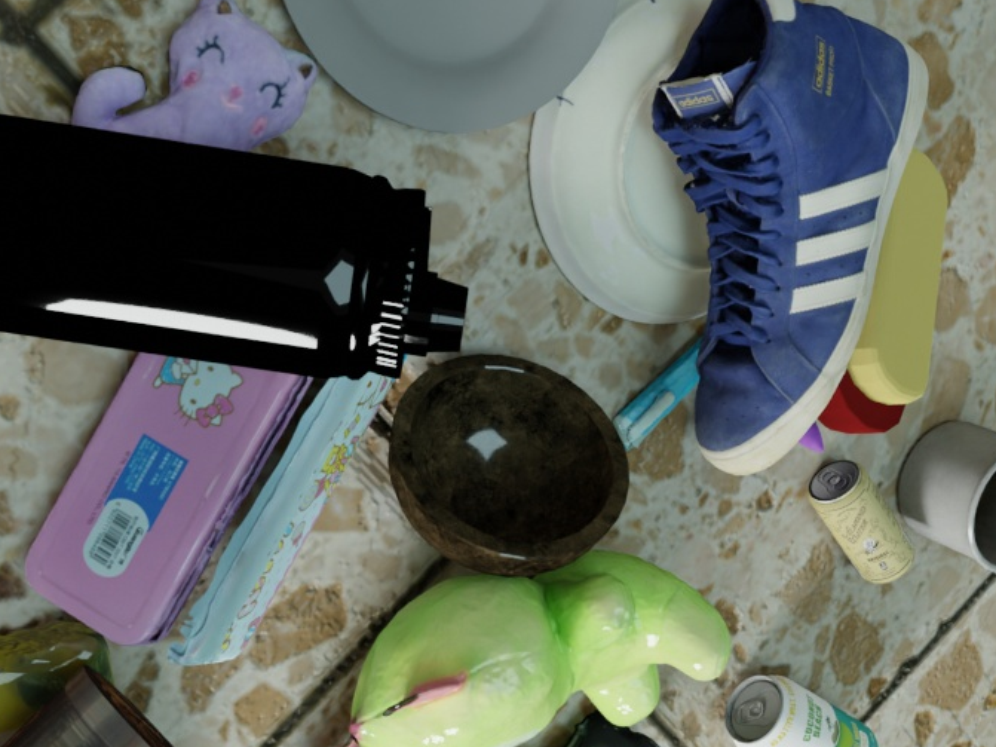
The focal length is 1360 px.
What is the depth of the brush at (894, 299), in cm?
74.9
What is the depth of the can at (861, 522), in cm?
84.6
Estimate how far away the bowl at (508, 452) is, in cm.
68.7
